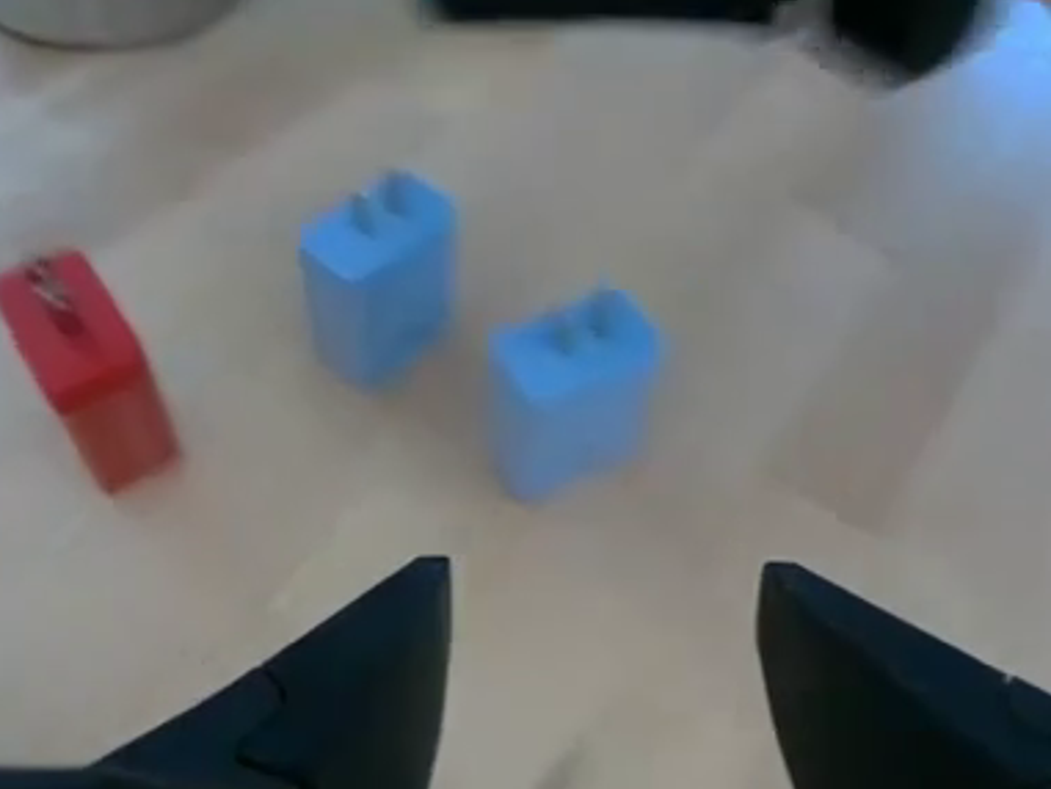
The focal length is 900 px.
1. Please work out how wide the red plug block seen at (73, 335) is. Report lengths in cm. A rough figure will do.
3 cm
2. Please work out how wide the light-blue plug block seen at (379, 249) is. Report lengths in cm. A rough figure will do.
5 cm
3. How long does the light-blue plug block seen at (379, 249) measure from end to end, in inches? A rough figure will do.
3 in
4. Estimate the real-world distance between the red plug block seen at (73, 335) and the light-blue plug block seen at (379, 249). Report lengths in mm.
87 mm
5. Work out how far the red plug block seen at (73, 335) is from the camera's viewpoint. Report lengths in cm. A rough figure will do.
24 cm
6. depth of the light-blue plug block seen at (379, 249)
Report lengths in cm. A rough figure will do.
27 cm
